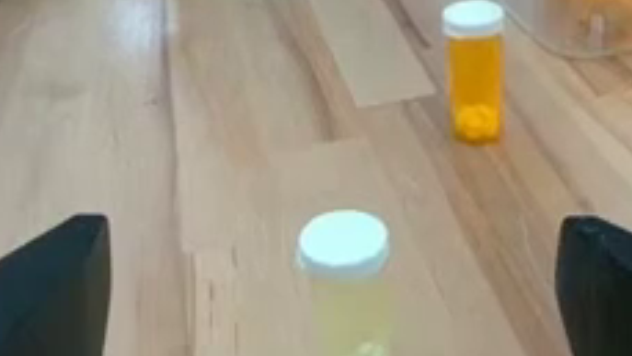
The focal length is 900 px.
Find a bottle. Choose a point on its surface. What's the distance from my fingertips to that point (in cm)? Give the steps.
Where the fingertips would meet: pixel (354, 250), depth ~ 10.9 cm
Bottle: pixel (343, 238), depth ~ 27.4 cm
Ahead = object depth - fingertip depth = 27.4 - 10.9 = 16.5 cm
Right of the fingertips ~ 1.3 cm
Down from the fingertips ~ 2.5 cm
Total distance = sqrt(ahead**2 + right**2 + down**2) = sqrt(16.5**2 + 1.3**2 + 2.5**2) = 16.7 cm
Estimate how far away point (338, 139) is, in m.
0.438
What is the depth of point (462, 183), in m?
0.393
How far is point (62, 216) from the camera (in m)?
0.415
